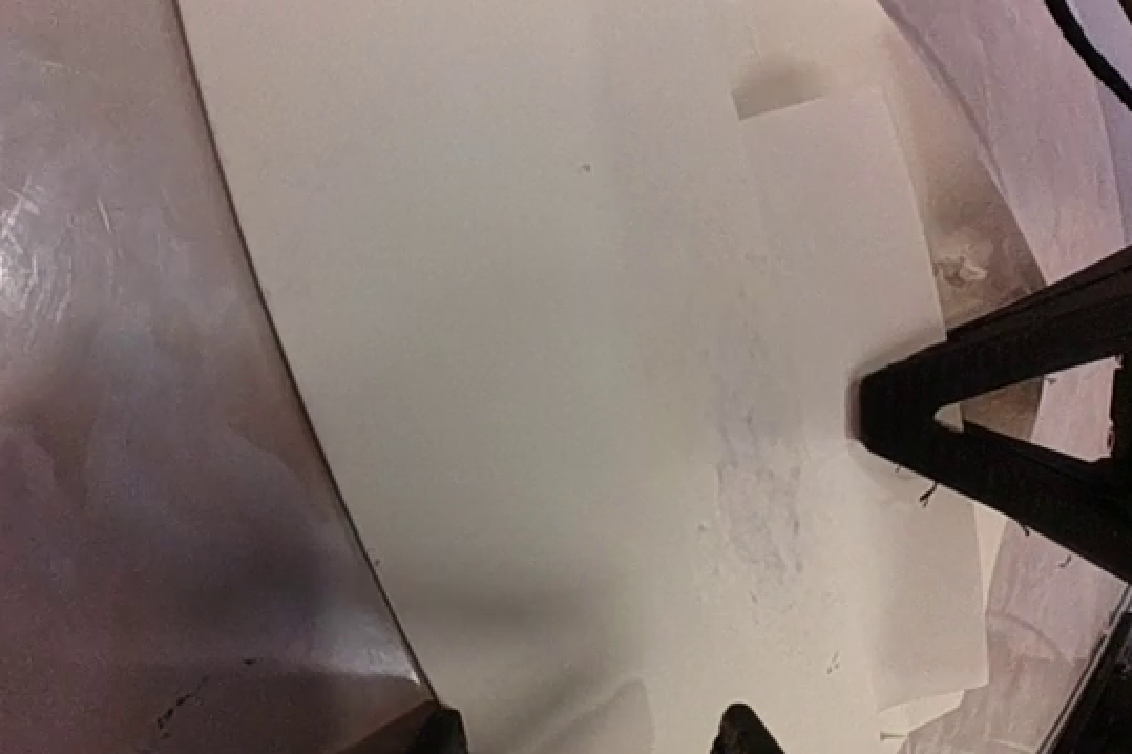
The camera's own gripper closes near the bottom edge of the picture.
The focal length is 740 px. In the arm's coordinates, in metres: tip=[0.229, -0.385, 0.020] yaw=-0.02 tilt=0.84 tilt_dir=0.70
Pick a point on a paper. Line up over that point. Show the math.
Paper: pixel (572, 349)
Spot straight below the gripper: (534, 711)
Error right in the picture: about 0.008 m
Error up in the picture: about 0.055 m
Picture right, in the arm's axes = (cos(yaw), sin(yaw)) = (cos(-0.02), sin(-0.02)) = (1.000, -0.020)
Picture up, in the arm's axes = (-sin(yaw), cos(yaw)) = (0.020, 1.000)
Move = error right * picture right + error up * picture up = 0.008 * (1.000, -0.020) + 0.055 * (0.020, 1.000) = (0.009, 0.055) m
New position = tip + move = (0.229, -0.385) + (0.009, 0.055) = (0.238, -0.330) m
Length of the move = sqrt(0.009^2 + 0.055^2) = 0.056 m
Lined up to begin with (within 0.02 m)? 0.056 >= 0.02, so no
